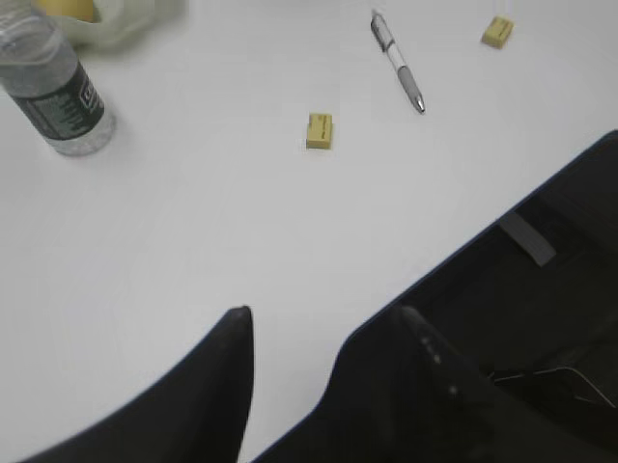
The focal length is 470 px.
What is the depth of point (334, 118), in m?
0.44
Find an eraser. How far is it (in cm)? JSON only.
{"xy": [496, 34], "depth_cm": 47.8}
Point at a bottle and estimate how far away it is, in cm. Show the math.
Pixel: (43, 77)
Edge pixels: (13, 98), (77, 56)
Size in pixels = √((77 - 13)² + (98 - 56)²) = 77 px
Actual size ≈ 5.6 cm
Depth = focal length × actual size / size in pixels = 470 × 5.6 / 77 = 34.2 cm
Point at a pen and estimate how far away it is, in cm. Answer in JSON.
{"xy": [382, 34], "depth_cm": 49.6}
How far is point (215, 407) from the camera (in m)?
0.08
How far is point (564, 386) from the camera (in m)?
0.87
